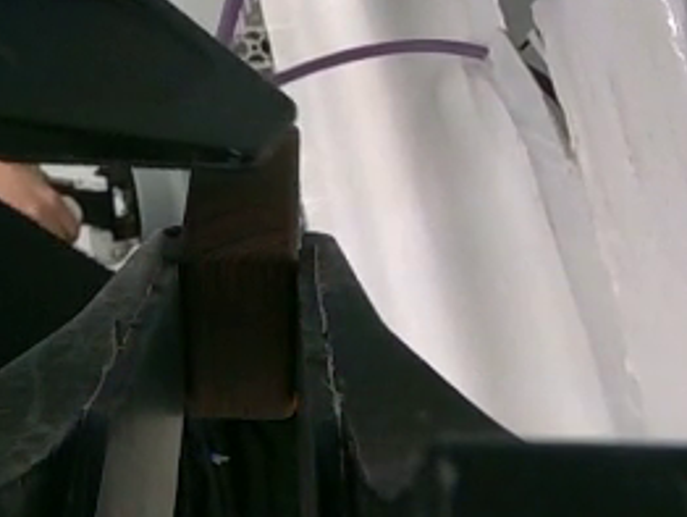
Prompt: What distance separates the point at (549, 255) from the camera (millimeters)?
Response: 507 millimeters

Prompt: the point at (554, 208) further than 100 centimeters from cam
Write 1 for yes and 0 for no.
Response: 0

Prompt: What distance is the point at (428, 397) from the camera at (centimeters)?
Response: 8.7 centimeters

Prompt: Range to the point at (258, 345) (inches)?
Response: 5.2 inches

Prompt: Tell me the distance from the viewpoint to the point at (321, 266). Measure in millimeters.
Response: 123 millimeters

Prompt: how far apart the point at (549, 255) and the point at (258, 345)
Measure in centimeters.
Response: 39.0 centimeters

